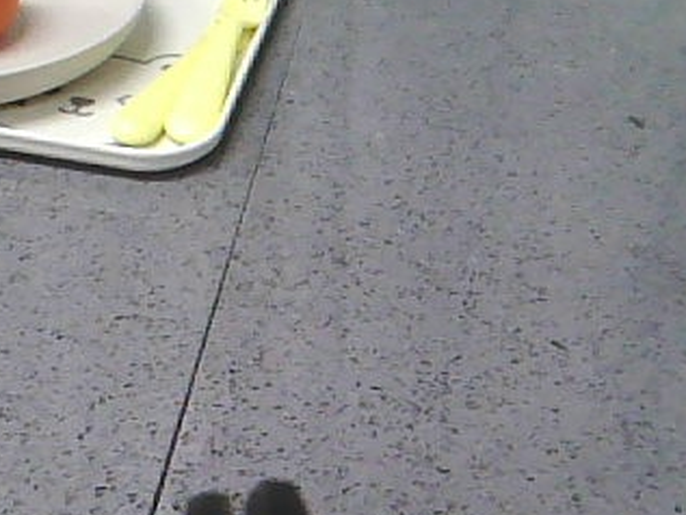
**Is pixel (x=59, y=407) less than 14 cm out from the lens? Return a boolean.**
false

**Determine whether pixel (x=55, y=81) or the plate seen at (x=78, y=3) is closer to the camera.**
Pixel (x=55, y=81) is closer to the camera.

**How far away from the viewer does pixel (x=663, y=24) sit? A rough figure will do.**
61 cm, roughly.

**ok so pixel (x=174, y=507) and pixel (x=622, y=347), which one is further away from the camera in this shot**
Probably pixel (x=622, y=347).

